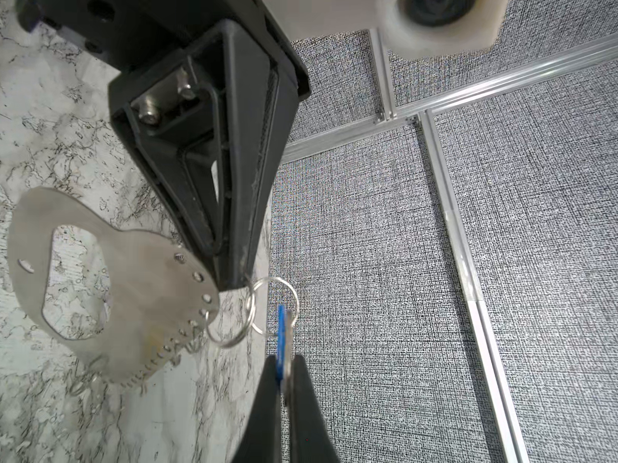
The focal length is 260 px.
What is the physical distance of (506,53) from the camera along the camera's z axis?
0.637 meters

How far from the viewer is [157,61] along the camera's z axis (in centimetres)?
8.7

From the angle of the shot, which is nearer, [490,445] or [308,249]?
[490,445]

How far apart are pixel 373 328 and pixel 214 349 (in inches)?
14.05

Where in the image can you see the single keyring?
(251, 311)

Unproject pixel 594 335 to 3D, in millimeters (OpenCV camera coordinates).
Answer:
(482, 164, 488)

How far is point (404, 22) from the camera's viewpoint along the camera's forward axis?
0.077m

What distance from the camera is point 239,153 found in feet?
0.272

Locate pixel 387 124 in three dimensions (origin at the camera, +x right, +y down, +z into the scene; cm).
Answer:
(22.8, -29.7, 77.1)

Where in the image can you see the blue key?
[281,328]

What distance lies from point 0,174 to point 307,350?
621 millimetres

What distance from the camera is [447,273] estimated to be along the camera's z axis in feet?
1.974

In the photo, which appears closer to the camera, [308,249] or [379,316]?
[379,316]

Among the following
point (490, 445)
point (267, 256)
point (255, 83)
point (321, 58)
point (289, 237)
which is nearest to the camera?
point (255, 83)

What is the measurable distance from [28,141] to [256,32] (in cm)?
35.2

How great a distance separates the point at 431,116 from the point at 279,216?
0.507 metres

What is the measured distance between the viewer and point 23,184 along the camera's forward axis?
25.7cm

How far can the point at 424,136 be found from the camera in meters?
0.725

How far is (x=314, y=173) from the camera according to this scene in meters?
0.837
